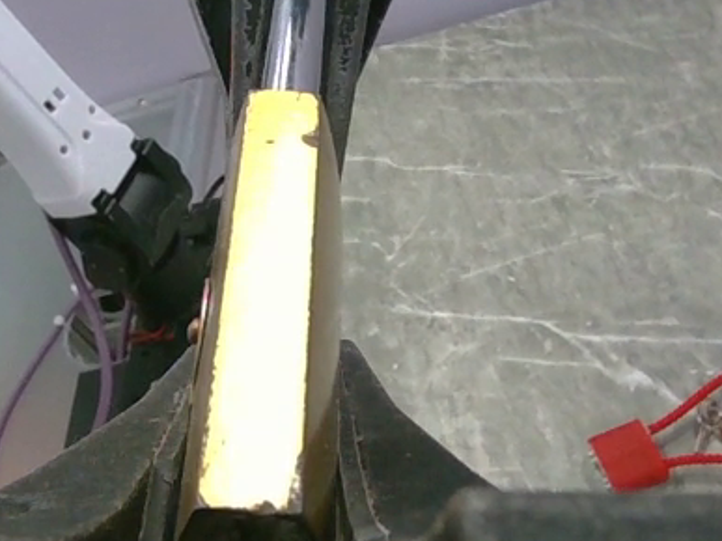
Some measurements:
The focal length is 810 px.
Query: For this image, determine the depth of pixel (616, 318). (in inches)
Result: It's roughly 20.4 in from the lens.
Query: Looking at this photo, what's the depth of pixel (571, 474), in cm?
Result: Roughly 46.6 cm.
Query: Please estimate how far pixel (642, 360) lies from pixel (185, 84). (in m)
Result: Estimated: 0.539 m.
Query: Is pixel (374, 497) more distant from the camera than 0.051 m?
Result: Yes
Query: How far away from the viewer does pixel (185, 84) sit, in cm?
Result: It's roughly 82.4 cm from the lens.
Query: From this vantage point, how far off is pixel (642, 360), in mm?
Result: Maybe 495 mm.
